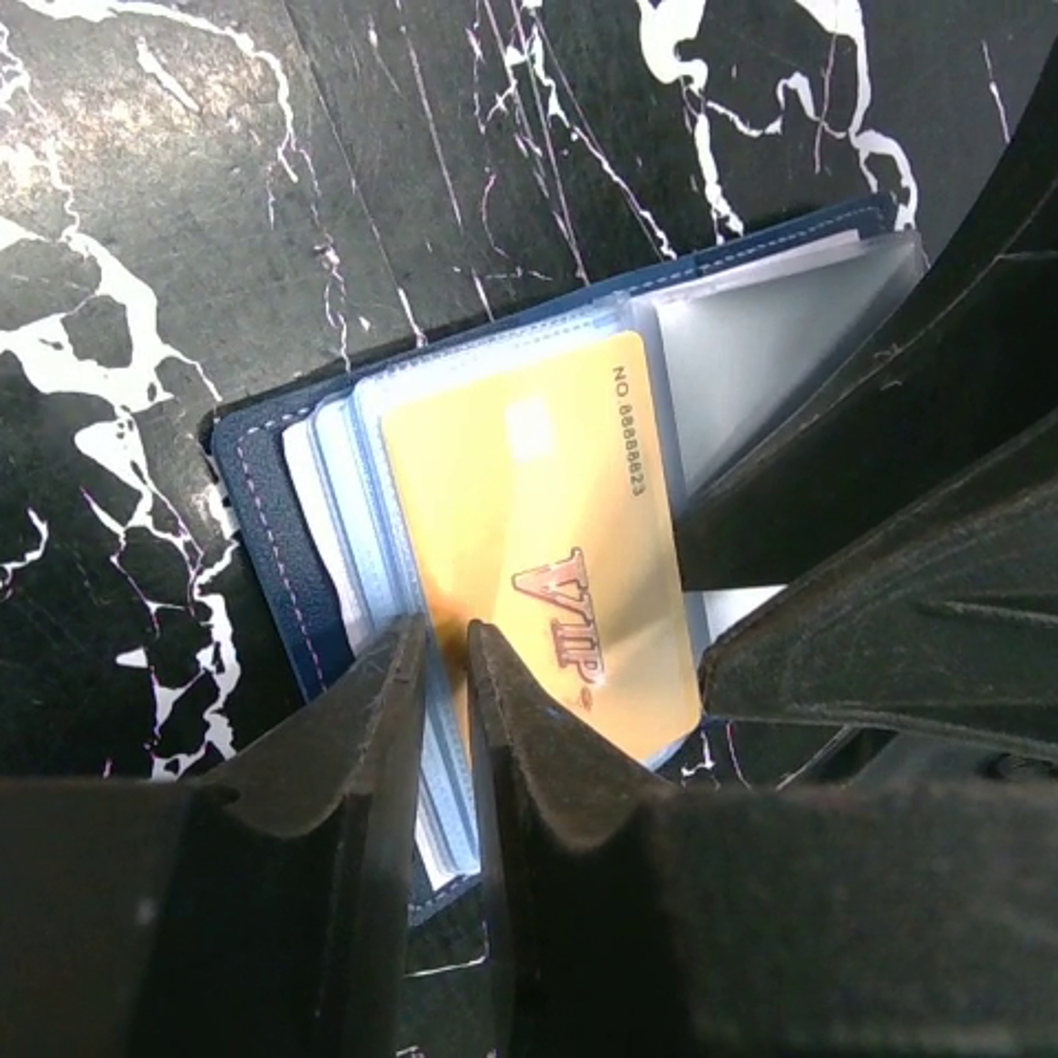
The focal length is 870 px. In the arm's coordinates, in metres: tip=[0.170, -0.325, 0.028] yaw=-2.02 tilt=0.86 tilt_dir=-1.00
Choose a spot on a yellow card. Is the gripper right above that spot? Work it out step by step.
Yellow card: at (536, 530)
Going straight down, the gripper lands at: (439, 639)
Error right in the picture ≈ 0.018 m
Error up in the picture ≈ 0.019 m
Picture right, in the arm's axes = (cos(yaw), sin(yaw)) = (cos(-2.02), sin(-2.02)) = (-0.434, -0.901)
Picture up, in the arm's axes = (-sin(yaw), cos(yaw)) = (0.901, -0.434)
Move = error right × picture right + error up × picture up = 0.018 × (-0.434, -0.901) + 0.019 × (0.901, -0.434) = (0.009, -0.024) m
Target = tip + move = (0.170, -0.325) + (0.009, -0.024) = (0.179, -0.349) m
Distance to move = √(0.009² + (-0.024)²) = 0.026 m
Lined up (within 0.02 m)? 0.026 ≥ 0.02, so no
